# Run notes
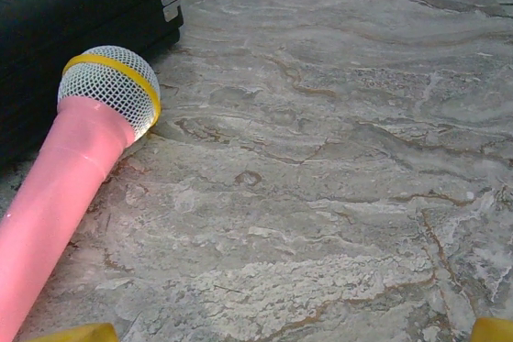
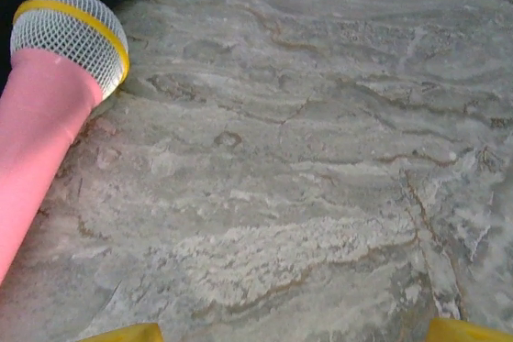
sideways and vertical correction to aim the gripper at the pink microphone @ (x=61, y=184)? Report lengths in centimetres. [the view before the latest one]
Left by 10.3 centimetres and up by 1.2 centimetres.

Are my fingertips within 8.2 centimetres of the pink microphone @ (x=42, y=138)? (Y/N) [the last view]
N.

